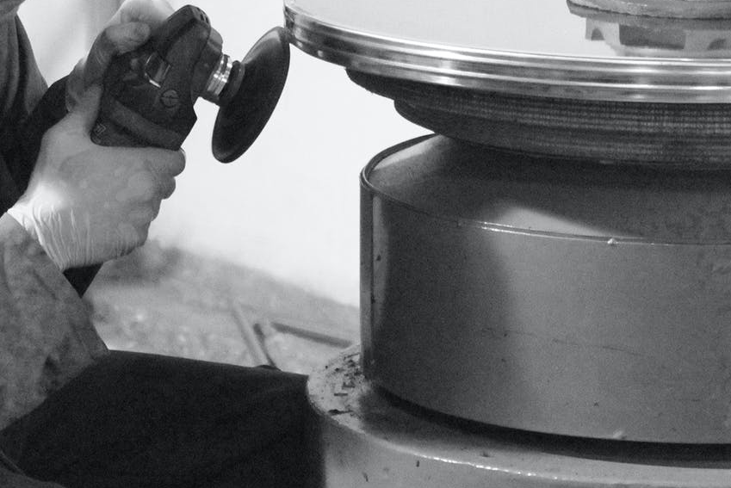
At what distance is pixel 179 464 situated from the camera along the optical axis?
3.32 m

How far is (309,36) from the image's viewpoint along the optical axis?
8.86ft

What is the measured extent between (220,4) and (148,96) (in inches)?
159

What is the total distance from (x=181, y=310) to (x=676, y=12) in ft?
14.5

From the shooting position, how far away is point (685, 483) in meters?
2.44

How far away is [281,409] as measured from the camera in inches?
133

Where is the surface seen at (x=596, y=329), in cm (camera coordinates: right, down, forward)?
(16, 6, 248)

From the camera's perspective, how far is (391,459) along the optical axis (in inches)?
103

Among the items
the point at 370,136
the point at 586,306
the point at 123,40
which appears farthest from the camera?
the point at 370,136

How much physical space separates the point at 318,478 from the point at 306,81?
3799 mm

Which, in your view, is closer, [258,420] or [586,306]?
[586,306]

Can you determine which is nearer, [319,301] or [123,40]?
[123,40]

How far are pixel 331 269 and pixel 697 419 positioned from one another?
4265 millimetres

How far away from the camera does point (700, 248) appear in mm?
2437

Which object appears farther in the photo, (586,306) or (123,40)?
(123,40)

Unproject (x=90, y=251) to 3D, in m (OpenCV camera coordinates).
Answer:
(-0.21, 0.01, 2.85)

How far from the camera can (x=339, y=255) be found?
21.9ft

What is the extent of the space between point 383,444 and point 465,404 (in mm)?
65

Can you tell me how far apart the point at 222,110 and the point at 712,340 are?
718 millimetres

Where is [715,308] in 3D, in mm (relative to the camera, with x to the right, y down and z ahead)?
(233, 43, 2450)

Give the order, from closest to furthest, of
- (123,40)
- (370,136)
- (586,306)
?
1. (586,306)
2. (123,40)
3. (370,136)

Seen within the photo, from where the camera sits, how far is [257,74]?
9.93ft

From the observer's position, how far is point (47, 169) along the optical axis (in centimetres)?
287
